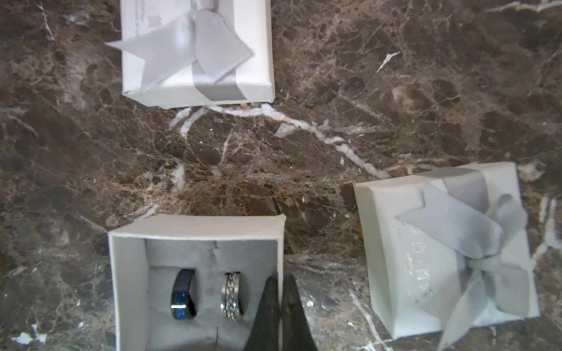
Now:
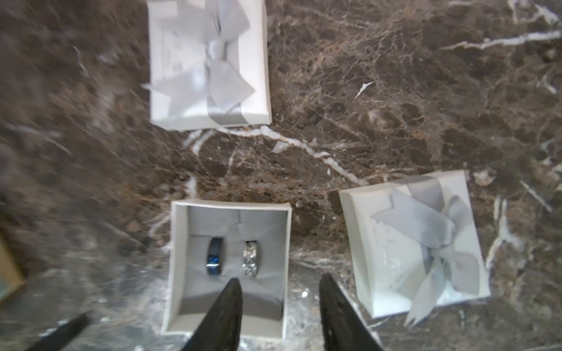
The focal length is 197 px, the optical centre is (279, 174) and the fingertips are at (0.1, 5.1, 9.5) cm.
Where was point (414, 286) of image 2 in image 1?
[446, 303]
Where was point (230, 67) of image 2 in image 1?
[221, 21]
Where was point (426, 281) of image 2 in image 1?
[463, 299]
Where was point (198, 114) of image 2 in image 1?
[181, 84]
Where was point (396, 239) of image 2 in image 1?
[426, 245]
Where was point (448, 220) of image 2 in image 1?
[495, 224]
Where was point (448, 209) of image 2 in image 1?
[495, 210]
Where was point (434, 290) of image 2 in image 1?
[473, 309]
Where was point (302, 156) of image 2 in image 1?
[311, 141]
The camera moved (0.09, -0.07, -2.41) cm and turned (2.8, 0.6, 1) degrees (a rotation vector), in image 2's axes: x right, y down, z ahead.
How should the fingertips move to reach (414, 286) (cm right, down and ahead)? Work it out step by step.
Match in image 1: (446, 303)
Lens distortion: small
With the camera's turn undone = (446, 303) rotated by (-2.8, -0.6, -1) degrees = (450, 313)
Shift in x = 450 − 414 = 36 px
Pixels from centre = 450 − 279 = 171 px
Depth = (focal length × move right − pixels from centre × move ahead) ÷ shift = (197 × 0.09 − 171 × (-2.41)) ÷ 36 = (17.73 − (-412.11)) ÷ 36 = 429.84 ÷ 36 = 11.9 cm
Right of the camera ≈ 8.1 cm
Down from the camera ≈ 6.3 cm
Offset = (right, down, depth) − fingertips = (8.1, 6.3, 11.9) − (0.1, 5.1, 9.5) = (8.0, 1.2, 2.4) cm
Between the fingers? no
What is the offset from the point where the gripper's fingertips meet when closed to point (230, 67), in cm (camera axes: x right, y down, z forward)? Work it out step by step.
Match in image 1: (221, 21)
Lens distortion: small
With the camera's turn undone = (221, 21) rotated by (-2.8, -0.6, -1) degrees = (218, 36)
Shift in y = 36 − 67 = -31 px
Pixels from centre = 36 − 174 = -138 px
Depth = (focal length × move down − pixels from centre × move ahead) ÷ shift = (197 × (-0.07) − (-138) × (-2.41)) ÷ (-31) = (-13.79 − 332.58) ÷ (-31) = -346.37 ÷ (-31) = 11.2 cm
Right of the camera ≈ -2.8 cm
Down from the camera ≈ -5.7 cm
Offset = (right, down, depth) − fingertips = (-2.8, -5.7, 11.2) − (0.1, 5.1, 9.5) = (-2.9, -10.8, 1.7) cm
Between the fingers? no
